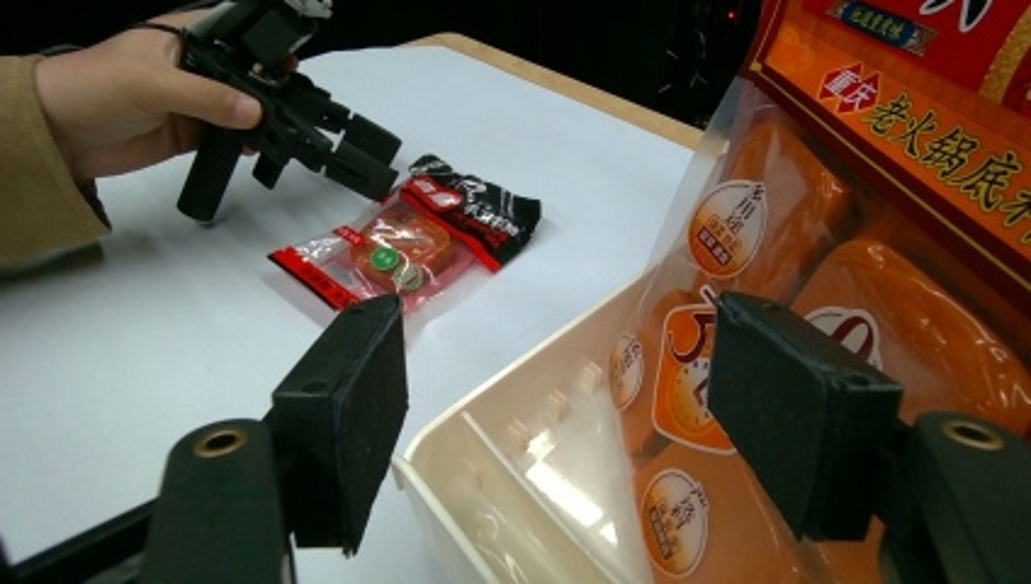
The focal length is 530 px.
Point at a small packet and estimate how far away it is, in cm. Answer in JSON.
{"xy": [453, 225], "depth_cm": 34.8}
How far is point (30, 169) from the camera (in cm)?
28.1
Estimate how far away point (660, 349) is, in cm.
20.9
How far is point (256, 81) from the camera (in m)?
0.316
